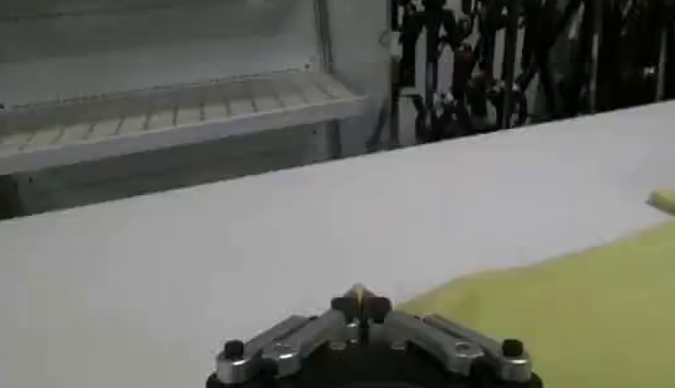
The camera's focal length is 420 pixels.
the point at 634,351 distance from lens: 226 millimetres
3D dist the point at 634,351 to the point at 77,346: 323 millimetres
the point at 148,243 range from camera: 354 millimetres
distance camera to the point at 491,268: 298 millimetres
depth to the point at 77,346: 255 millimetres
